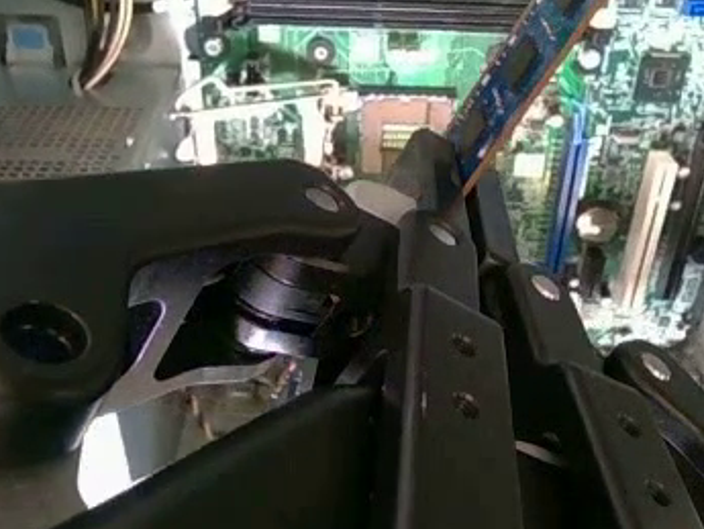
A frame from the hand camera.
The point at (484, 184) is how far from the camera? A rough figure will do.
Approximately 15 cm
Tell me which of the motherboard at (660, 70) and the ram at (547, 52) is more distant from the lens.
The motherboard
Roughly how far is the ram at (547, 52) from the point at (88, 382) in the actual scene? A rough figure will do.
Approximately 10 cm
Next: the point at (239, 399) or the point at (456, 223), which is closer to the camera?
The point at (456, 223)
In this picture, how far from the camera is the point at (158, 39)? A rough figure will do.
Approximately 34 cm
